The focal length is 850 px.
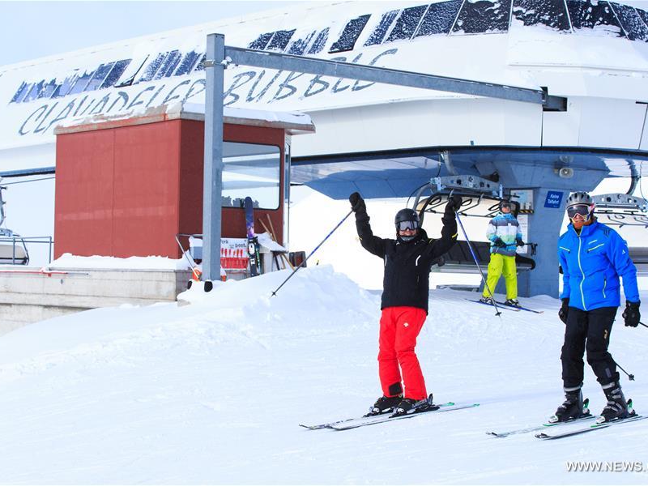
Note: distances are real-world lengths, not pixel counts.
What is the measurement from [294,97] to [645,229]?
8530mm

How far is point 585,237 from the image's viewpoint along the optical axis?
5813 millimetres

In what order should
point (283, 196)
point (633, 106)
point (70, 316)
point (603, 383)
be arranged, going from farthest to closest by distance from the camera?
point (633, 106)
point (283, 196)
point (70, 316)
point (603, 383)

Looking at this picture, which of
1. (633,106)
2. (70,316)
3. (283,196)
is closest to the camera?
(70,316)

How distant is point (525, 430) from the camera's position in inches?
211

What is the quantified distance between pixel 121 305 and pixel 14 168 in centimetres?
1651

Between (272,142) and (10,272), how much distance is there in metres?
5.75

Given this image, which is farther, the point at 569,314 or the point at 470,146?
the point at 470,146

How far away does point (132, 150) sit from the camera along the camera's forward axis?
14295mm

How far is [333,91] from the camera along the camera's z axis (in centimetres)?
1958

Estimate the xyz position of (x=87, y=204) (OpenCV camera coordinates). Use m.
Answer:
(-4.18, -0.68, 14.96)

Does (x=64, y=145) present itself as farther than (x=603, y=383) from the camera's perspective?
Yes

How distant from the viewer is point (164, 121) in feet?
45.4

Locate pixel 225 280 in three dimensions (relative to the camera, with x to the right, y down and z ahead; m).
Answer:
(-1.47, 0.56, 12.71)

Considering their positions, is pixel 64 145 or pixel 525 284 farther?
pixel 525 284

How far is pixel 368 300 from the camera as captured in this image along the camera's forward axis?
1256 cm

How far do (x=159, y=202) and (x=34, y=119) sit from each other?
15440 millimetres

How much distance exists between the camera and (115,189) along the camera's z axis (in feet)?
47.6

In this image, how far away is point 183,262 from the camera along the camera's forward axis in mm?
13145

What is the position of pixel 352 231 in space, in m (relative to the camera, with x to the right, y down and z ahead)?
(1.39, -0.57, 40.84)

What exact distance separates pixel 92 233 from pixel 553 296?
10.1 metres

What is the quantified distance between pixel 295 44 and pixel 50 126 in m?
9.41

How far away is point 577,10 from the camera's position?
18.2 meters
